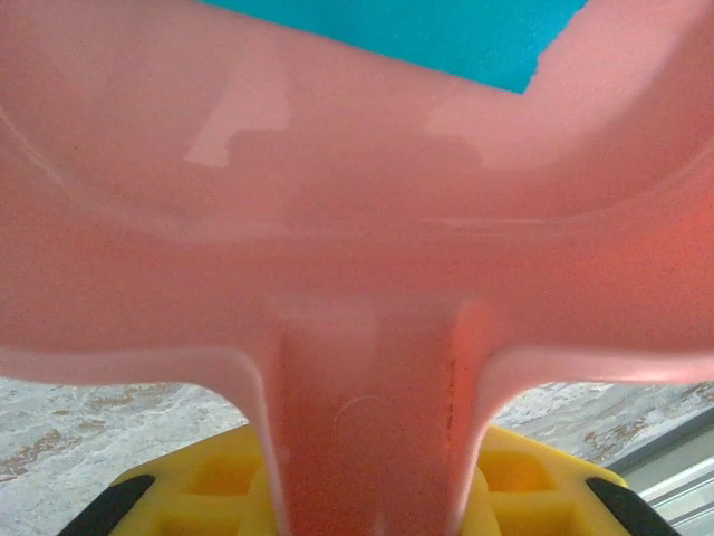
The direct distance between pixel (440, 497) and the paper scraps located at (447, 34) works out to 6.7 cm.
Between pixel (542, 130) and pixel (580, 407), the lens is nearest to pixel (542, 130).
The scene depth at pixel (328, 39) is 6.7 cm.
Relative to the camera, the paper scraps located at (447, 34) sit at a depth of 6.6 cm.
